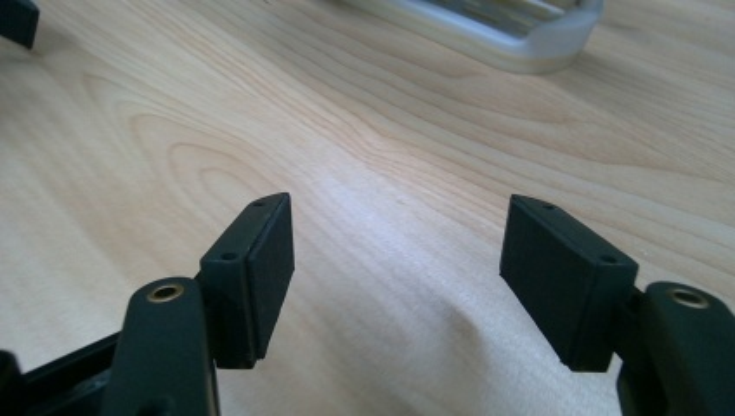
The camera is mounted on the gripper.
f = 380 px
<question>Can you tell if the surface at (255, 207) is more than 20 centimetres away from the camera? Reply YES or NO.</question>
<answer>NO</answer>
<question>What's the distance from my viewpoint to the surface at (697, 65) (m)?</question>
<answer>Roughly 0.195 metres from the viewpoint.</answer>
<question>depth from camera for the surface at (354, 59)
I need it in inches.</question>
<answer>Its depth is about 7.7 inches.</answer>
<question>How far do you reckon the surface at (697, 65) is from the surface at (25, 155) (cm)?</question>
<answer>32.4 centimetres or so.</answer>
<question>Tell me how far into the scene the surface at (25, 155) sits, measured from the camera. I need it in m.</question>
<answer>Around 0.159 metres.</answer>
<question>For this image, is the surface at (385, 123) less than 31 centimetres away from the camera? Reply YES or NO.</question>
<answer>YES</answer>
